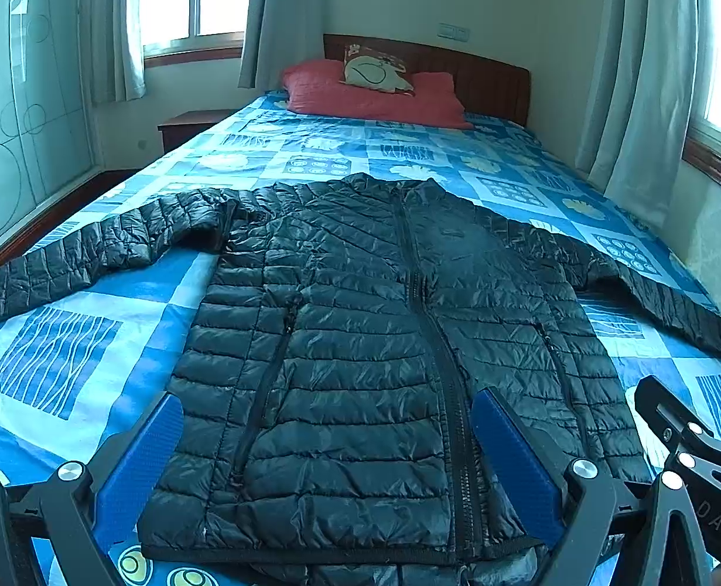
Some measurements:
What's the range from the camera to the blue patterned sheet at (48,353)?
29.1cm
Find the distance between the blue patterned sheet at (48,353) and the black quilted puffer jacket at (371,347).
37.0cm
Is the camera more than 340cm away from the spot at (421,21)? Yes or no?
no
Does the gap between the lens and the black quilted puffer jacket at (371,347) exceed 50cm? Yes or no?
no
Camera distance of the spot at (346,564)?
18.0cm
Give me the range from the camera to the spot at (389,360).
34.1cm
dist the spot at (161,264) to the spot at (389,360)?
33.4cm
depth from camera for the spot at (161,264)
44.1cm
